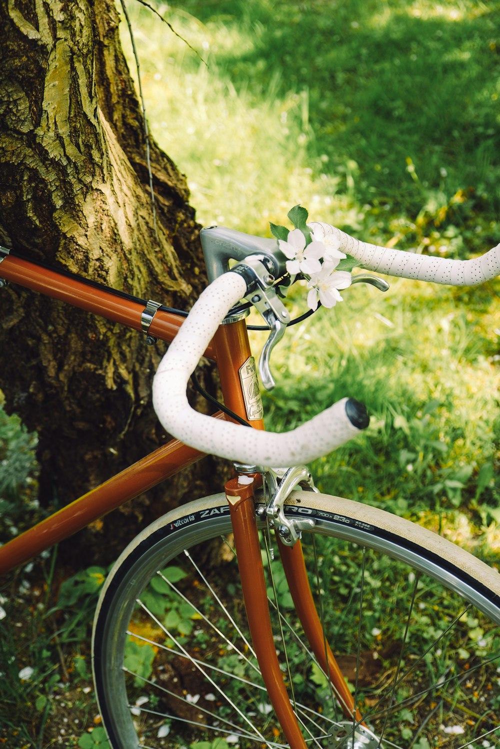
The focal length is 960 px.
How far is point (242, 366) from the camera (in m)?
0.882
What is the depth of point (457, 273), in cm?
88.0
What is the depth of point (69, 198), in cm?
103.7
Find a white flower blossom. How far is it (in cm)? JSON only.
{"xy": [301, 254], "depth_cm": 80.0}
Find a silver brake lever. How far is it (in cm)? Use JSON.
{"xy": [267, 312], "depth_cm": 79.2}
